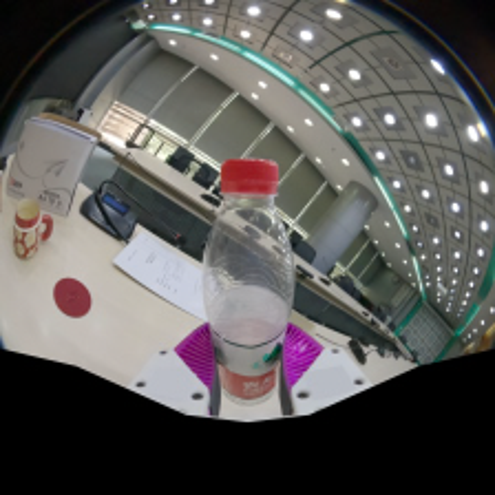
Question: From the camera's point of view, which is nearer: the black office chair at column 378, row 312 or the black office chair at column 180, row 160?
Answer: black office chair at column 180, row 160

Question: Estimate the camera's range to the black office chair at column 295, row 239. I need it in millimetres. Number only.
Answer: 6152

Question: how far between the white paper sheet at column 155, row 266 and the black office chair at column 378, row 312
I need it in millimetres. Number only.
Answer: 8942

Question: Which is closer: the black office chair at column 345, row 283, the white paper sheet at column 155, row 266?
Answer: white paper sheet

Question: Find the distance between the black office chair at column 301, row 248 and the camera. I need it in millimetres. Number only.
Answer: 3532

